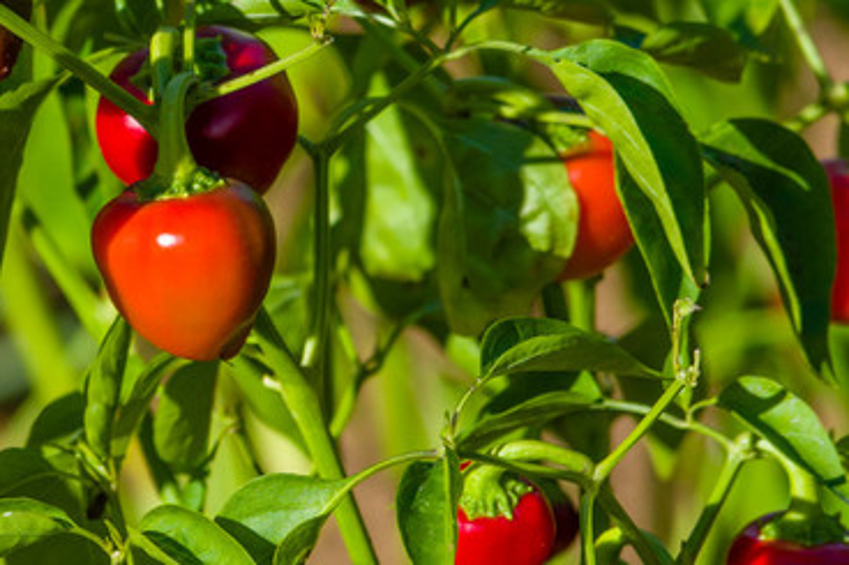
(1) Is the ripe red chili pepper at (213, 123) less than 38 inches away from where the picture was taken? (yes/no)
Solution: yes
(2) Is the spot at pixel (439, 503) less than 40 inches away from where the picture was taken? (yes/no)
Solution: yes
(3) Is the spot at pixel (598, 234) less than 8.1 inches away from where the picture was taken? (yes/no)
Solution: no
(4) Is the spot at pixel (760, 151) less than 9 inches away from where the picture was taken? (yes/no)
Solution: no
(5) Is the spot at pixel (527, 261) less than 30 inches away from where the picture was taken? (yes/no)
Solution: yes
